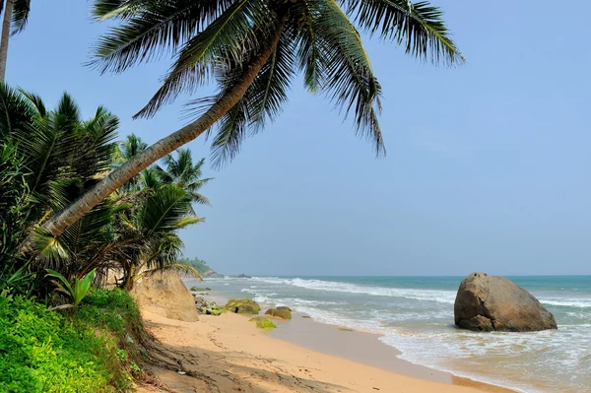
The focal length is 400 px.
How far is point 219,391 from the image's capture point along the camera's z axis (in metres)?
5.93

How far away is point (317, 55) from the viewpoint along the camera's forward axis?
7.34 m

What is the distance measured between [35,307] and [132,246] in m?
3.19

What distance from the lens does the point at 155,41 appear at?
259 inches

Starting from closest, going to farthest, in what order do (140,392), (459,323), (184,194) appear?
1. (140,392)
2. (184,194)
3. (459,323)

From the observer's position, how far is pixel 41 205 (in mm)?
5977

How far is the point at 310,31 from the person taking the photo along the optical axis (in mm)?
6727

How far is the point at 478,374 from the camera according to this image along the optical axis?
8805 millimetres

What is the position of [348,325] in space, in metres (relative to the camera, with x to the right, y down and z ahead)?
(2.16, 5.29, 16.33)

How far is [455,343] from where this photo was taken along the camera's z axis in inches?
485

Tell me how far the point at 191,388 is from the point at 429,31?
261 inches

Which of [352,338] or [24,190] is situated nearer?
[24,190]

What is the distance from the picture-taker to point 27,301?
15.6 ft

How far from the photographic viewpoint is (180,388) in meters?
5.67

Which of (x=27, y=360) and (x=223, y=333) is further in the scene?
(x=223, y=333)

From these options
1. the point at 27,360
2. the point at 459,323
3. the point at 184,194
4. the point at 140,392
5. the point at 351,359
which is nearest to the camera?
the point at 27,360

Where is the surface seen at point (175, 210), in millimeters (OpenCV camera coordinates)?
(-2434, 280, 8102)

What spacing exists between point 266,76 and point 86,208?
13.7ft

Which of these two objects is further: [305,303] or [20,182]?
[305,303]

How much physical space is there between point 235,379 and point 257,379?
16.1 inches

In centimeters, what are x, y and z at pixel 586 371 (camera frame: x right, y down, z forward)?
(655, 394, 896)

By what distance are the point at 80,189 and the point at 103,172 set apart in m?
0.78

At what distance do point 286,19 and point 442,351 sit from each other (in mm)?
9687
